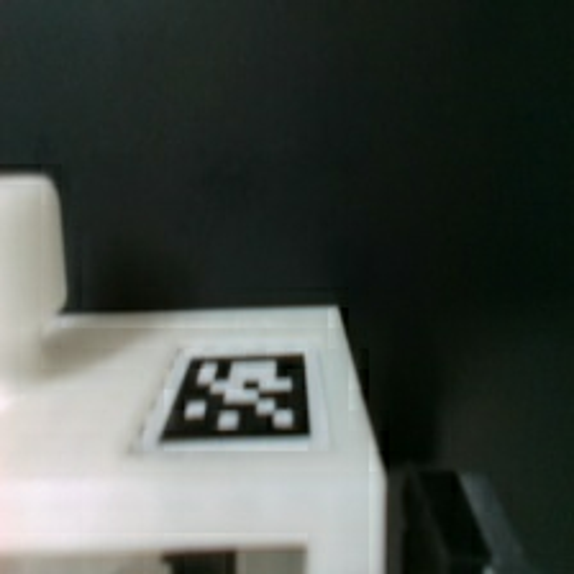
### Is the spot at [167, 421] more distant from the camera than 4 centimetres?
Yes

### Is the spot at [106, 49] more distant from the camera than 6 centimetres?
Yes

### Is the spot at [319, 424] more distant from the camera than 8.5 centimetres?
No

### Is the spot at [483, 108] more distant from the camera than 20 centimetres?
No

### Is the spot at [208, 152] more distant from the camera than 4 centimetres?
Yes

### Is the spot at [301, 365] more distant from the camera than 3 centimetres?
Yes

